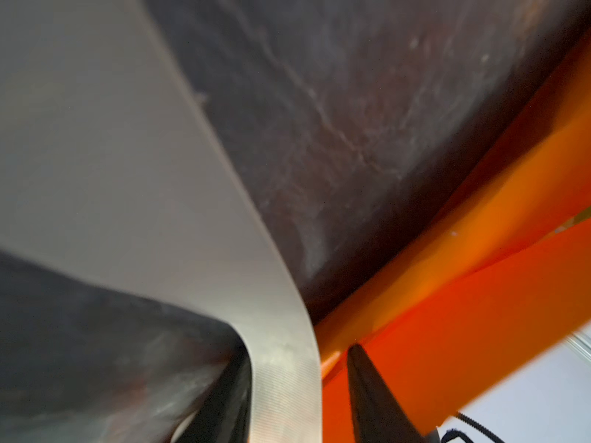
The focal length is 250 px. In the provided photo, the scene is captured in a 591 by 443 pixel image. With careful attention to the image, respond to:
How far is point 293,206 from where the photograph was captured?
0.184 ft

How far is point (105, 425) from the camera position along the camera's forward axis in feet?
0.229

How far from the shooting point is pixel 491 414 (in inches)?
22.95

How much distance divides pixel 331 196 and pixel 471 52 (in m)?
0.046

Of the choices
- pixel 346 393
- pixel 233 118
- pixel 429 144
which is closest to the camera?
pixel 233 118

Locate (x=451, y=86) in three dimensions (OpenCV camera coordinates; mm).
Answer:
(41, -33, 65)

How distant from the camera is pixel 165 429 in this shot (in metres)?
0.104

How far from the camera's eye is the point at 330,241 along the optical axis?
0.081 meters

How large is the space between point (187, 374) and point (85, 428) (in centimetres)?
2.6

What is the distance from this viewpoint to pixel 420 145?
0.249 ft

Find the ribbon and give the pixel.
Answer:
(164, 230)

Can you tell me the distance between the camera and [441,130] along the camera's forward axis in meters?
0.078

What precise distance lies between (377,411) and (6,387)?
74 millimetres

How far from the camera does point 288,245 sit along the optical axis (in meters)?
0.066

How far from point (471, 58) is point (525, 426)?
0.824 metres

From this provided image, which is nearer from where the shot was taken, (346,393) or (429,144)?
(429,144)

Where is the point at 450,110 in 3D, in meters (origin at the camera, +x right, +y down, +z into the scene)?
(0.045, -0.031, 0.073)

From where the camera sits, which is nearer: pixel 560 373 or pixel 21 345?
pixel 21 345
